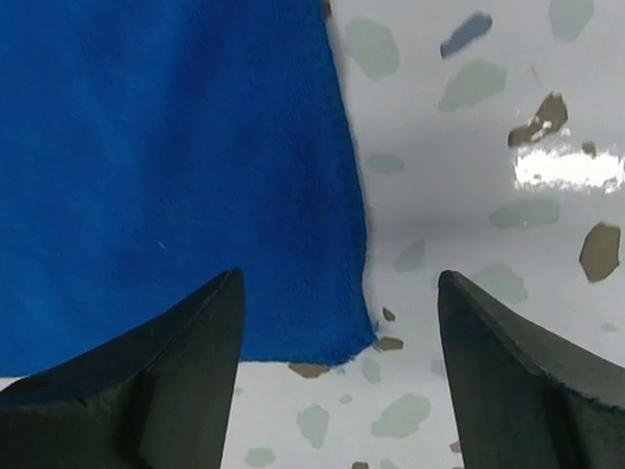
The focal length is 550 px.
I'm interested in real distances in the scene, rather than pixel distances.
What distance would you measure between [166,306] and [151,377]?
0.132m

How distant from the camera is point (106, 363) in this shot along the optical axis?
8.6cm

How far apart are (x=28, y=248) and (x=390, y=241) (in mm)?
136

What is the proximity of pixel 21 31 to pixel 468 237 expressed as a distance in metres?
0.157

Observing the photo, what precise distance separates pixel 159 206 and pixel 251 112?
4.8 centimetres

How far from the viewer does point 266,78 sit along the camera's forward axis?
0.543 ft

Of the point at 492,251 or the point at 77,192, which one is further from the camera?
the point at 77,192

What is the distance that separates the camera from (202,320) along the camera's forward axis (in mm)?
108

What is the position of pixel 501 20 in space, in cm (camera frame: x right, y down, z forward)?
(5.3, -5.9, 14.7)

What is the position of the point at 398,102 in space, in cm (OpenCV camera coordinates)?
(2.6, -4.0, 16.3)

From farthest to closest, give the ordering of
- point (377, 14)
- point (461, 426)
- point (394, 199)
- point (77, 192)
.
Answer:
point (77, 192)
point (394, 199)
point (377, 14)
point (461, 426)

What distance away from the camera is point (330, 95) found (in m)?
0.165

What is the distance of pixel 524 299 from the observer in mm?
181

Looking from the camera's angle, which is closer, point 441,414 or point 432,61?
point 432,61

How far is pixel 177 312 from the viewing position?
114 millimetres

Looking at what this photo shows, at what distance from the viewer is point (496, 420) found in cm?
9.5

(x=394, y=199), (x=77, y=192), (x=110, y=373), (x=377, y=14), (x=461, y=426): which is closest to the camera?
(x=110, y=373)

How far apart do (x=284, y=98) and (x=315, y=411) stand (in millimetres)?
124

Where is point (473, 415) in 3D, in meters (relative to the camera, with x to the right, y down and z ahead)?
(0.033, 0.037, 0.110)

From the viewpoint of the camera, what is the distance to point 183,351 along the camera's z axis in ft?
0.310

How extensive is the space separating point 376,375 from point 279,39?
0.124 meters

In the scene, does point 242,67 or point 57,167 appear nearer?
point 242,67

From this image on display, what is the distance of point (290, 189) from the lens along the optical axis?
180mm
